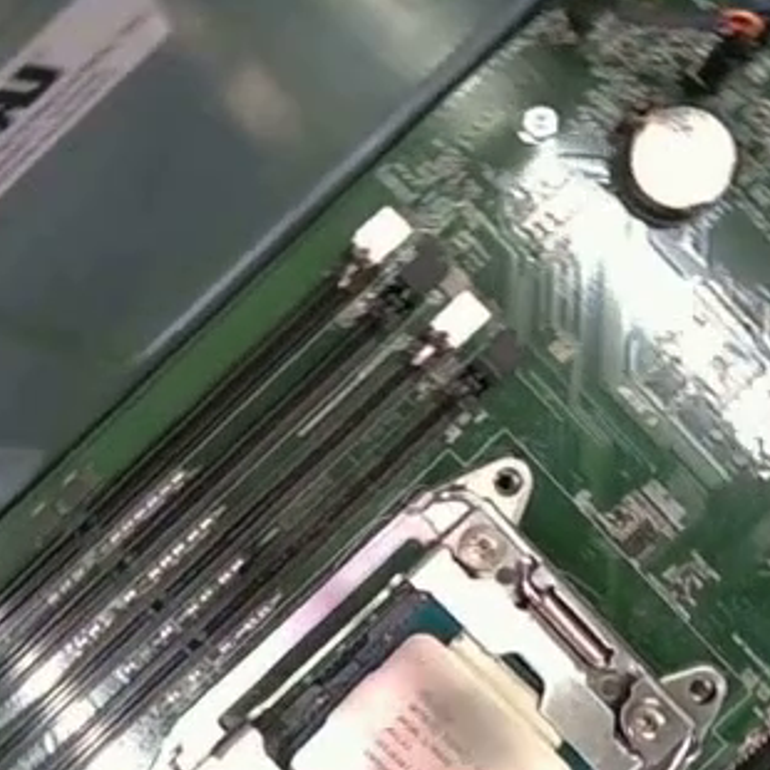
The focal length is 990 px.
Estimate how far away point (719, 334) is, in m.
0.192
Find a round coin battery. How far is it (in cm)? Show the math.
Location: (684, 155)
Opposite edges: (627, 160), (736, 160)
Size in pixels = 736 - 627 = 109 px
Real size: about 2.1 cm
Distance from the camera = focal length * real size / size in pixels = 990 * 2.1 / 109 = 19.1 cm
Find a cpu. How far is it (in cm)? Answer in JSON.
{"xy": [450, 748], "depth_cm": 18.5}
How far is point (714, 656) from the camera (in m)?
0.193
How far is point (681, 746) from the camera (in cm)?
18.8
